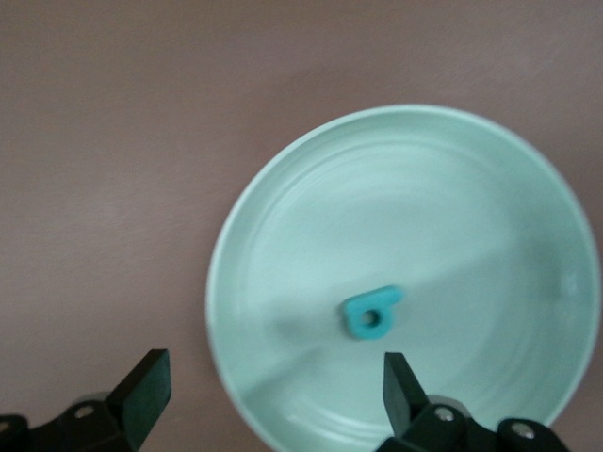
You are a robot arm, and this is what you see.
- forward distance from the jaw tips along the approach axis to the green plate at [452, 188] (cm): 4.5
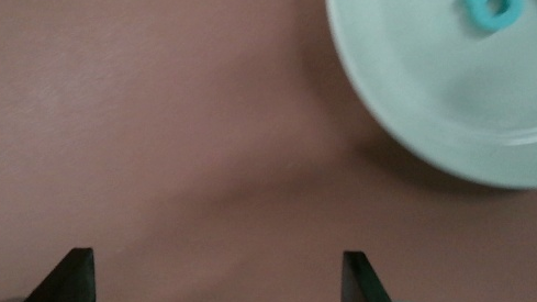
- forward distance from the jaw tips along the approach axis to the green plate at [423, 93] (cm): 5.4
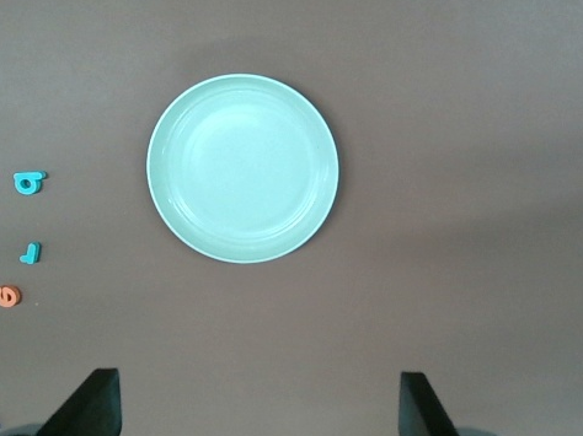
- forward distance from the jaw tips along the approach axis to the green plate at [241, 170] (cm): 36.0
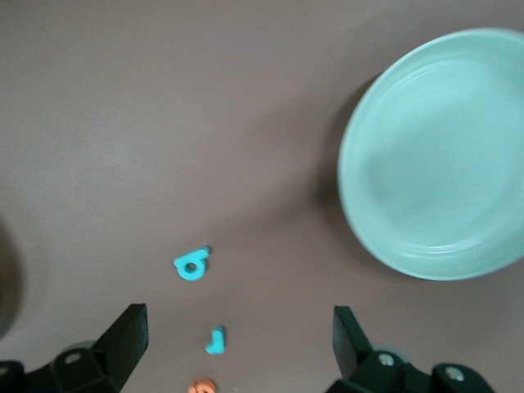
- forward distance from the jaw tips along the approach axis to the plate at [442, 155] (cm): 11.4
